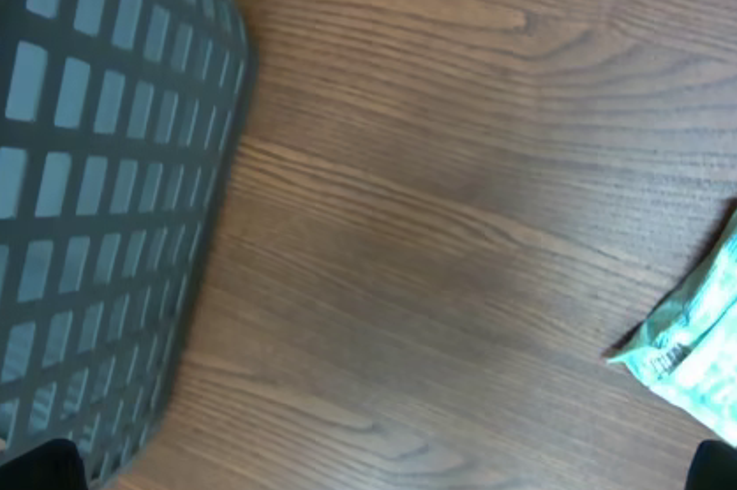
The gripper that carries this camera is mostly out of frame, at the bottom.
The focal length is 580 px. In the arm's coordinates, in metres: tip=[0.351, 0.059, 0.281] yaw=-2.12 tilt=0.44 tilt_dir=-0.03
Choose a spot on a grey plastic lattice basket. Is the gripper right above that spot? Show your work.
Grey plastic lattice basket: pixel (52, 78)
Going straight down, the gripper lands at: (472, 289)
Offset right in the image ≈ -0.139 m
Offset up in the image ≈ 0.092 m
Image right, in the arm's axes = (cos(yaw), sin(yaw)) = (cos(-2.12), sin(-2.12)) = (-0.522, -0.853)
Image up, in the arm's axes = (-sin(yaw), cos(yaw)) = (0.853, -0.522)
Move = offset right * image right + offset up * image up = -0.139 * (-0.522, -0.853) + 0.092 * (0.853, -0.522) = (0.151, 0.071) m
New position = tip + move = (0.351, 0.059) + (0.151, 0.071) = (0.502, 0.130) m
Distance to move = sqrt(0.151^2 + 0.071^2) = 0.167 m
Lined up (within 0.02 m)? 0.167 >= 0.02, so no
